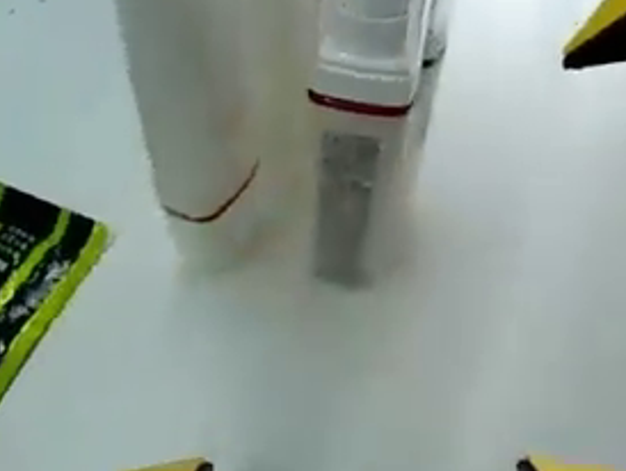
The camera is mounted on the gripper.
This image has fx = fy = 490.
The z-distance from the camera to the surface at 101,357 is 15.9 centimeters.
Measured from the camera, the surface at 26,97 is 27.5 centimeters away.
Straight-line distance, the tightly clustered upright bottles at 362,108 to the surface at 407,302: 8.5 centimeters.
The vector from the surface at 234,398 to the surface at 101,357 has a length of 5.2 centimeters.
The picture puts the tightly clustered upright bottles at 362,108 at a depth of 12.1 centimeters.
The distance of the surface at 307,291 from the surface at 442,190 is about 8.6 centimeters.
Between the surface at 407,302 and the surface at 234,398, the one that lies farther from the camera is the surface at 407,302.
